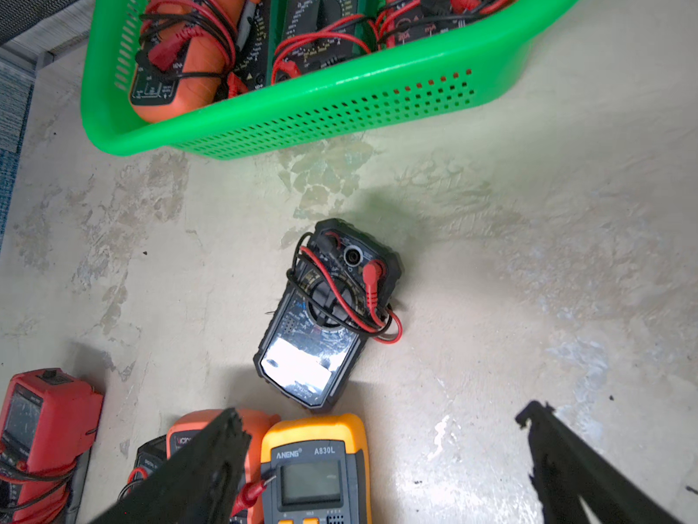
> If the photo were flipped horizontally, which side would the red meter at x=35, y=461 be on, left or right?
Right
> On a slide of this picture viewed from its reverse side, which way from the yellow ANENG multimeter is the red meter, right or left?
Right
